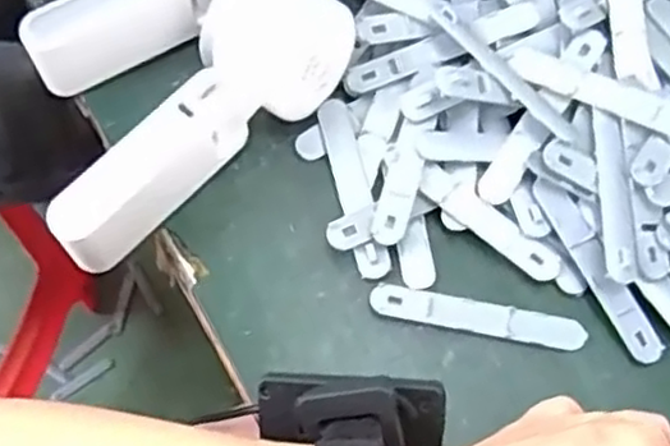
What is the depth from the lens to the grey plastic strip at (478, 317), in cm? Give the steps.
Edges: (370, 298), (587, 339)
Real size parallel to the image plane: about 9.9 cm
Size in the image = sqrt((587 - 370)^2 + (339 - 298)^2) = 221 px
Focal length: about 830 px
Depth = focal length * real size / size in the image = 830 * 9.9 / 221 = 37.2 cm
